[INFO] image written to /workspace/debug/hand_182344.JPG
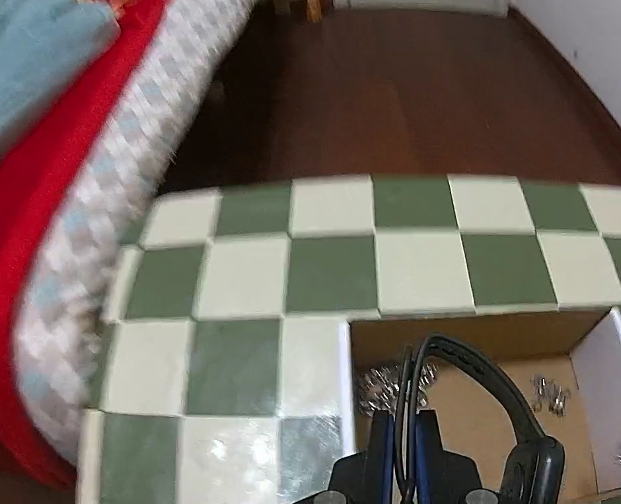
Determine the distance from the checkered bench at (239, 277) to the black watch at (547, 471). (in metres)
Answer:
0.29 metres
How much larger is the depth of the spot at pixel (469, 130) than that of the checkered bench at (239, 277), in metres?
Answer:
0.80 metres
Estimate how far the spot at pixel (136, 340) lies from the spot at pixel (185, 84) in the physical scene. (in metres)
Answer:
0.47 metres
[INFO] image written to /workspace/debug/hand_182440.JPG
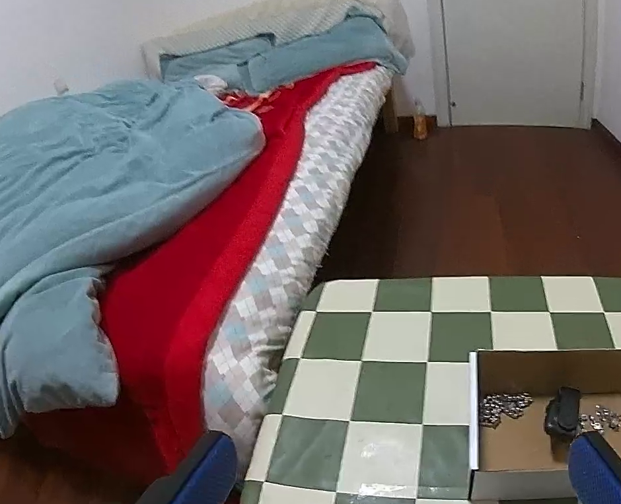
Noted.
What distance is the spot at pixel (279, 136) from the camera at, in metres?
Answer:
1.01 metres
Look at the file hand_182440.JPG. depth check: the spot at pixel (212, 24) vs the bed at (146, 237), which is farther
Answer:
the spot at pixel (212, 24)
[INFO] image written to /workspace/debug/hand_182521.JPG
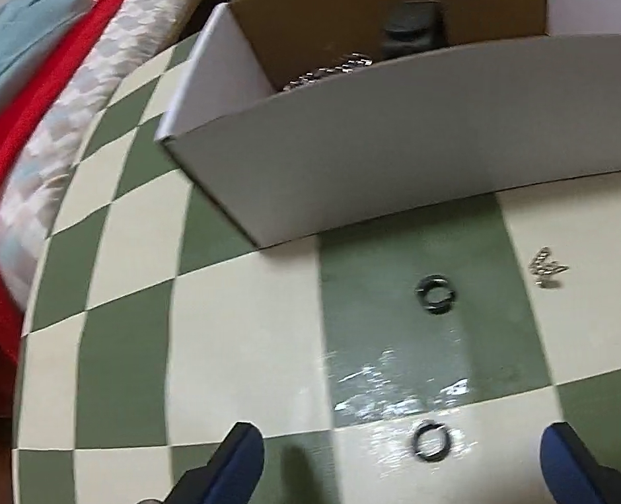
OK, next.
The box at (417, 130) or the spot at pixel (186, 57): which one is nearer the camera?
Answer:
the box at (417, 130)
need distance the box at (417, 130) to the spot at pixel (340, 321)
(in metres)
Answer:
0.07 metres
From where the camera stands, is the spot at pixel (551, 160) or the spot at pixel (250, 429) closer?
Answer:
the spot at pixel (250, 429)
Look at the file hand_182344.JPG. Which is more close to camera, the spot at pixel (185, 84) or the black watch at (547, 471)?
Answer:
the black watch at (547, 471)
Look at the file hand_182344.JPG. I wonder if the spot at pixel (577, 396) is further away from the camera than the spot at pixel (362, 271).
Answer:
no
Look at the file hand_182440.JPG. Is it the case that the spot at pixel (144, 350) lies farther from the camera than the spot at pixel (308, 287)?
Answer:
no
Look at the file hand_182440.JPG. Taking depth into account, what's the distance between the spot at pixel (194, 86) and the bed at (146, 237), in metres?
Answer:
0.57 metres
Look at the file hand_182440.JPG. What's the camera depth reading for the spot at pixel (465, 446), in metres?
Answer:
0.33 metres
